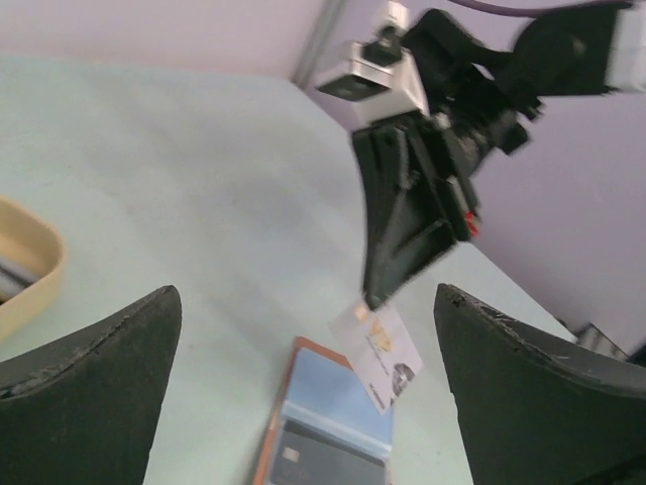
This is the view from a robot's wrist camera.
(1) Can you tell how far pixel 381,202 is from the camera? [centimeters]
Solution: 30.5
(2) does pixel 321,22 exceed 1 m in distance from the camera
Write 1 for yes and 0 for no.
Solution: 0
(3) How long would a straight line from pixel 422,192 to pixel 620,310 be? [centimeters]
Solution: 55.9
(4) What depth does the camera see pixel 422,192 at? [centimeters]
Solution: 30.5
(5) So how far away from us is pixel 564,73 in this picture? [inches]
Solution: 11.8
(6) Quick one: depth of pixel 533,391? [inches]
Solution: 3.3
